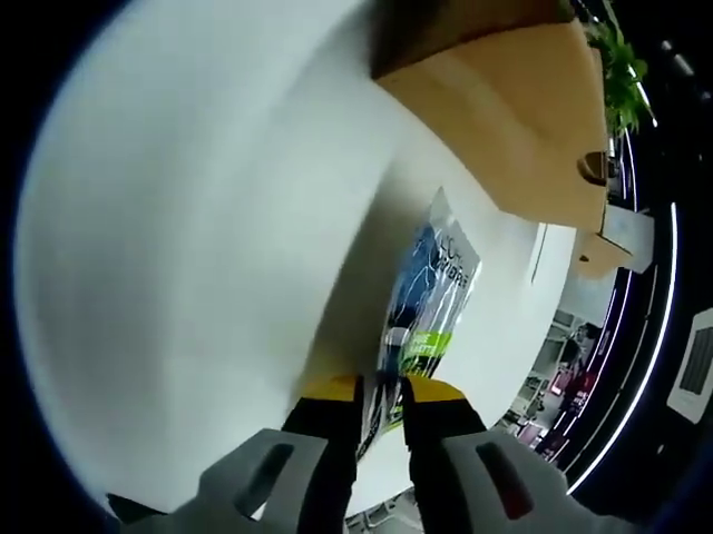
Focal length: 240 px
How far is the spot at pixel x=291, y=178 to the spot at pixel x=243, y=385? In meters, please. Number only.
=> 0.089
Could you estimate how far the spot at pixel x=291, y=178 is from the camera? In meters, please. Number only.
=> 0.077
Depth to the spot at pixel x=301, y=375, please. In meters, please. Number only.
=> 0.101
Please estimate how far the spot at pixel x=546, y=362 lies from the spot at pixel x=301, y=375. In meters, please. Number only.
=> 2.459
Give me the range from the camera to the spot at pixel x=546, y=362. In meters, please. Number only.
=> 1.679
What distance separates the spot at pixel x=300, y=191 from the camera? In meters, please. Number only.
=> 0.080
Does the spot at pixel x=243, y=385 lie beyond 0.2 m of the camera? Return a boolean.
=> False
